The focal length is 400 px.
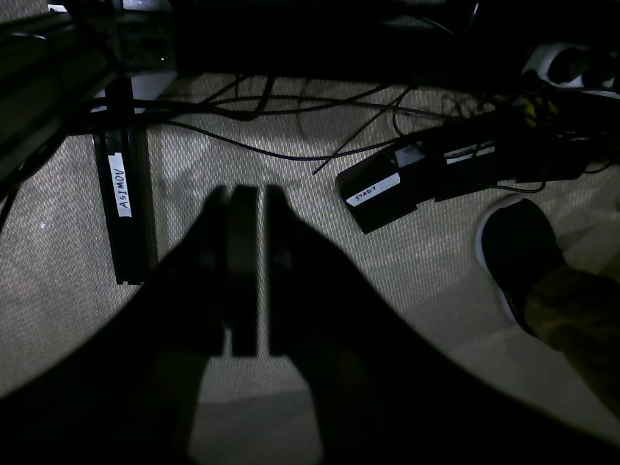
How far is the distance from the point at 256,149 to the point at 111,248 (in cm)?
29.2

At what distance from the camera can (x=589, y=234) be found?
2.546ft

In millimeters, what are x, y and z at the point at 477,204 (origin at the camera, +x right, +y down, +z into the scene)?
(285, -48, 717)

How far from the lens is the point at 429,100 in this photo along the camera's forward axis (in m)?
0.625

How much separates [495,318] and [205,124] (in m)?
0.690

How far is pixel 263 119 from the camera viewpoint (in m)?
0.597

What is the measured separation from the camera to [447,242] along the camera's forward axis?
2.450 feet

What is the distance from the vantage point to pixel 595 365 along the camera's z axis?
0.623m

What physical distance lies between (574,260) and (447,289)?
0.243m

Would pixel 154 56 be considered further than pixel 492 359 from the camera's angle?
No

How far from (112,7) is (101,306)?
1.641ft

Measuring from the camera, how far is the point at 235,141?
60.7cm

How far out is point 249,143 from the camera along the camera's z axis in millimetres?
612

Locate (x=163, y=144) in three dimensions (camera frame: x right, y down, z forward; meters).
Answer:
(-0.219, -0.131, 0.587)

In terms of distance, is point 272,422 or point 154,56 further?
point 272,422

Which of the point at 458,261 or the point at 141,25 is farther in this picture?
the point at 458,261

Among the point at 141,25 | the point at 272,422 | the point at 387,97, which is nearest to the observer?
the point at 141,25

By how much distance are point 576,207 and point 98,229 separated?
2.669 ft

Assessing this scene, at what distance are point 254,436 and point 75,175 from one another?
664mm

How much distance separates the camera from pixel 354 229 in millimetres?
708

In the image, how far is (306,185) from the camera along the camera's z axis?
656 millimetres

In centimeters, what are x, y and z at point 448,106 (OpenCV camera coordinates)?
(21.0, -19.2, 63.5)

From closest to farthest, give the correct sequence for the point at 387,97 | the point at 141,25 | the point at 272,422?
the point at 141,25, the point at 387,97, the point at 272,422
